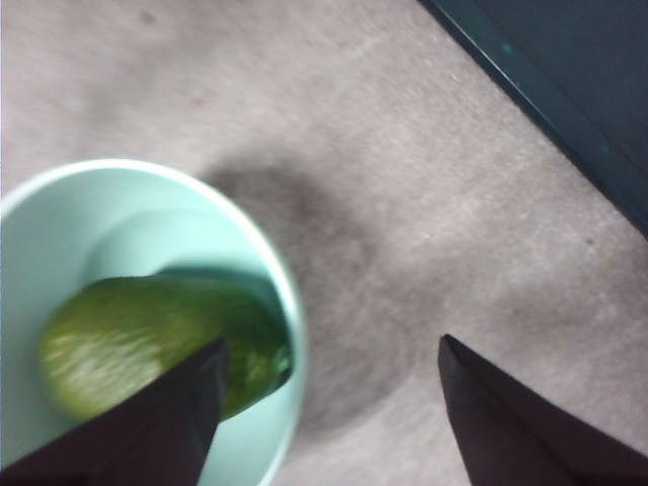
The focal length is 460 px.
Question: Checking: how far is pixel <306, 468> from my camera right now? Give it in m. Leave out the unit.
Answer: 0.184

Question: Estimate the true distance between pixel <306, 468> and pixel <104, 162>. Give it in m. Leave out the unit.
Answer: 0.137

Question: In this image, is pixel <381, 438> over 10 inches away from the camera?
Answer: no

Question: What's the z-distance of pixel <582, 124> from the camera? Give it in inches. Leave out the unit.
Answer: 6.3

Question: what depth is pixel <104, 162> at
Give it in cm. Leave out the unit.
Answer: 13.9

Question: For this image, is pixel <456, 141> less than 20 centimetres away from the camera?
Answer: yes

